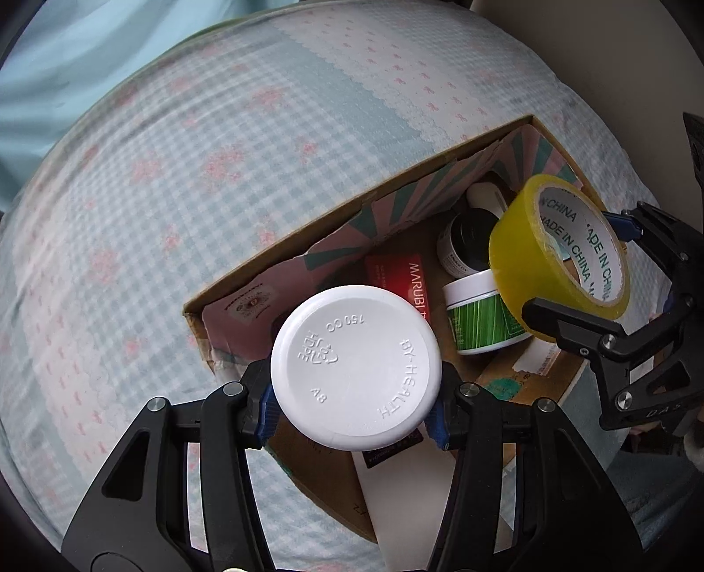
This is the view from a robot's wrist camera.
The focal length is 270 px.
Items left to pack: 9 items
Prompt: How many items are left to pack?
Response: There are 9 items left to pack.

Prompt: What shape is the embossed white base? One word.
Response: Round

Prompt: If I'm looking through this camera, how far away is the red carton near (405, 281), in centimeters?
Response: about 20.5 cm

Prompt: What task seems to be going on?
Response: Grippers are moving items into or out of a cardboard box.

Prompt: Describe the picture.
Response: Black grippers hold a white container and a yellow roll of tape over an open box of assorted items on a floral checked cloth.

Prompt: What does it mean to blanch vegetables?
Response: Boil briefly, then cool in ice water

